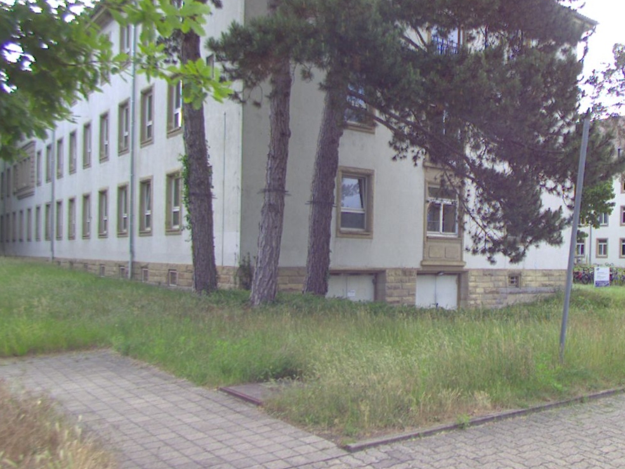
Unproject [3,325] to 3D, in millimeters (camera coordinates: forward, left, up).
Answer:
(9880, 4539, -1308)

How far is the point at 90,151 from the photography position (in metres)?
32.3

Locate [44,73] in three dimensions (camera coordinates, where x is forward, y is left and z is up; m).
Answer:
(3.65, 1.44, 0.83)

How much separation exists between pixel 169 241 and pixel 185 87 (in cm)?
1993

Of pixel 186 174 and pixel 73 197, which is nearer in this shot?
pixel 186 174

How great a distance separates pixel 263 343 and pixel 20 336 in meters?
3.62

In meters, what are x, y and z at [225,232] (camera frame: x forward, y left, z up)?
(19.52, 2.58, 0.04)

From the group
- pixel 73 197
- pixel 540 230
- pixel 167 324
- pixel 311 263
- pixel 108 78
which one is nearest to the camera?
pixel 108 78

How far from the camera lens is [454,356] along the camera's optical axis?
6.34 m

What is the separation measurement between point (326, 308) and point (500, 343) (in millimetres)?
5380

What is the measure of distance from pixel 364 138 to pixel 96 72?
17933 millimetres

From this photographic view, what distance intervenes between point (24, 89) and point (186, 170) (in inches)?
444

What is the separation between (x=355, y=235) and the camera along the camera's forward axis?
20974 mm

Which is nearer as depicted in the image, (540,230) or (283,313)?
(283,313)

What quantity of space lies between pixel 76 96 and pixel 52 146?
38199mm

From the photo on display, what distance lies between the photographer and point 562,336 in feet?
26.3

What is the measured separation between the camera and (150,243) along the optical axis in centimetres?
2503

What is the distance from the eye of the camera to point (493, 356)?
6338 millimetres

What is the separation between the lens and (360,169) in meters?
21.1

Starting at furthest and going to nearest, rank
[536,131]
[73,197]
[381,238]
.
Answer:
[73,197] → [381,238] → [536,131]

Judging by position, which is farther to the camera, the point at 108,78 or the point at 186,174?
the point at 186,174

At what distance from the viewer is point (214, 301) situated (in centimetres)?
1336

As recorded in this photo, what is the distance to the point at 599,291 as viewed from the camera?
25.8m
